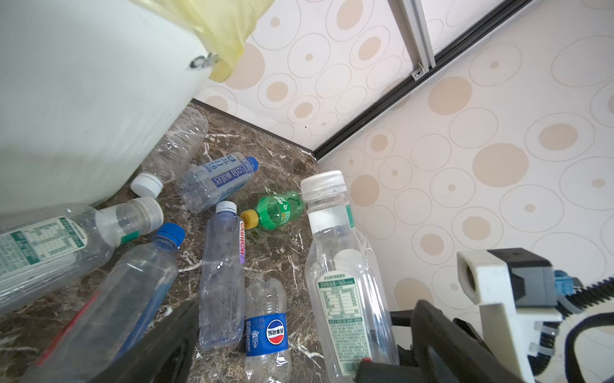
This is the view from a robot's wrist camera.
**Question:** In image pixels, stepping by dx = x of the small blue cap near (171, 232) minus x of the green bottle near (278, 209) moves you which way, right or left?
**Answer:** Left

**Question:** Placing cropped thumbnails of the green bottle near (278, 209) and the small blue cap near (171, 232) side by side in their original left-to-right order, which would be at the left end, the green bottle near (278, 209) or the small blue cap near (171, 232)?
**Answer:** The small blue cap

